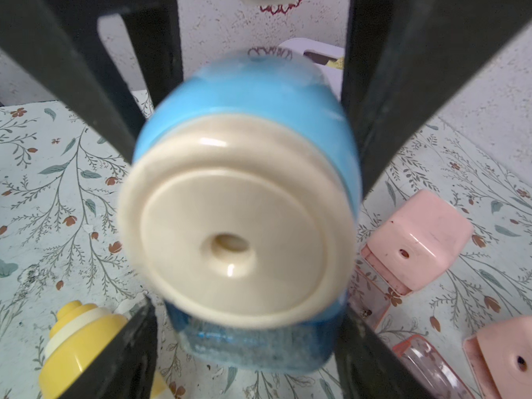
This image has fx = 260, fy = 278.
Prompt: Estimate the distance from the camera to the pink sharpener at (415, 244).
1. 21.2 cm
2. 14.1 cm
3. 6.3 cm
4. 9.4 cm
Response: 1

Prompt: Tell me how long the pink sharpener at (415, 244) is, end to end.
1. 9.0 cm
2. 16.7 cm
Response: 1

